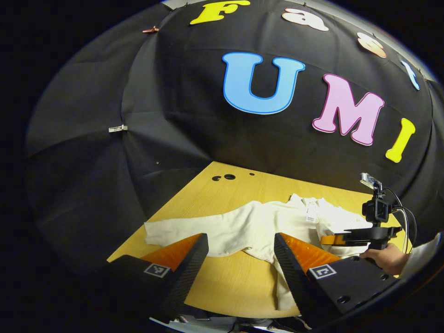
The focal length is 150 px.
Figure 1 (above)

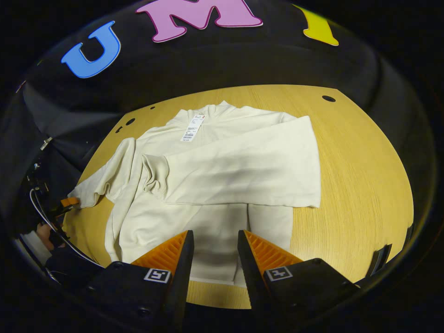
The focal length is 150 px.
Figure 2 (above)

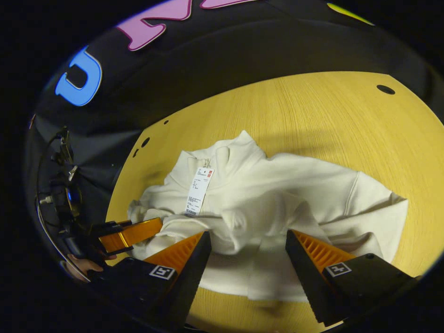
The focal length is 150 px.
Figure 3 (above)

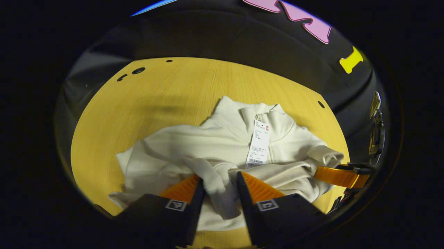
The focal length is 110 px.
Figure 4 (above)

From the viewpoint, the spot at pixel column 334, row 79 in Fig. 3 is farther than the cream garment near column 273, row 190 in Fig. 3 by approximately 76 millimetres.
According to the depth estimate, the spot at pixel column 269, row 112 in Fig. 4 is 241 millimetres from the camera.
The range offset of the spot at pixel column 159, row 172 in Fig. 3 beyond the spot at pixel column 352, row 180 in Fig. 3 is 251 millimetres.
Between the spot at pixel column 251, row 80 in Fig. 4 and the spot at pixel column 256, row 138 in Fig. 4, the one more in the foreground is the spot at pixel column 256, row 138 in Fig. 4.
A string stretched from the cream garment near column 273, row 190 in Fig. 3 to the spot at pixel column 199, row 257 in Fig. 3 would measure 131 millimetres.
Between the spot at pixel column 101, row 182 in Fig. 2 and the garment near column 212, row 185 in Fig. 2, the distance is 317 millimetres.
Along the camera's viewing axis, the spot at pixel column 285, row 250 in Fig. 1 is 102 millimetres out.
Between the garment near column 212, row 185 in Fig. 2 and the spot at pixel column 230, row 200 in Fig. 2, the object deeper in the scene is the garment near column 212, row 185 in Fig. 2.
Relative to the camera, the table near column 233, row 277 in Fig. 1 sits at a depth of 237 millimetres.
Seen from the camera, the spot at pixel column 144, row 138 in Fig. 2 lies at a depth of 422 millimetres.
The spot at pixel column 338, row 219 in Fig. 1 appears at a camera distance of 396 millimetres.
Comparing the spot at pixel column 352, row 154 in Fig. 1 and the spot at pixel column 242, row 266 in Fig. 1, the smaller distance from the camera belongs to the spot at pixel column 242, row 266 in Fig. 1.
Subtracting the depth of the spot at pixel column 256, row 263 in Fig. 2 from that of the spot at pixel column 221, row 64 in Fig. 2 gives 355 millimetres.
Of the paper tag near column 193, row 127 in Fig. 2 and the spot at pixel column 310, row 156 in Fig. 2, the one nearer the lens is the spot at pixel column 310, row 156 in Fig. 2.
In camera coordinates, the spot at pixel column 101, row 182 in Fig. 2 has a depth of 307 millimetres.
